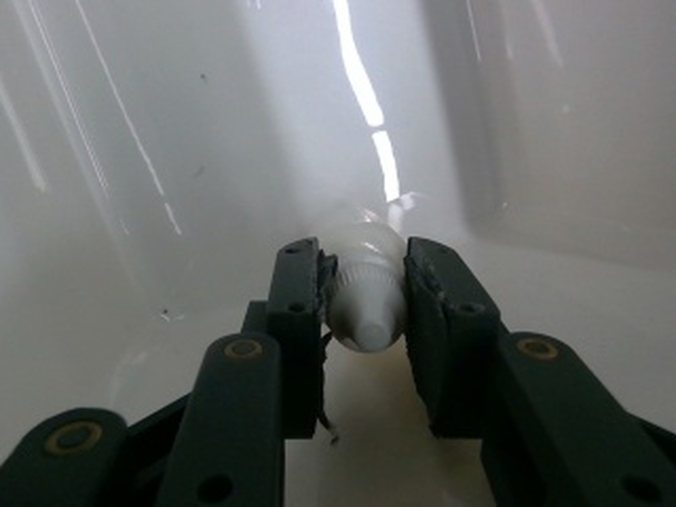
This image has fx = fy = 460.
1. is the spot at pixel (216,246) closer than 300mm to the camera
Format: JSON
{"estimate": true}
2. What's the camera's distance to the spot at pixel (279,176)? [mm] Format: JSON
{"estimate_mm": 174}
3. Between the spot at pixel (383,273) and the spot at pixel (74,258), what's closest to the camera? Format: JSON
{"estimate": "spot at pixel (383,273)"}
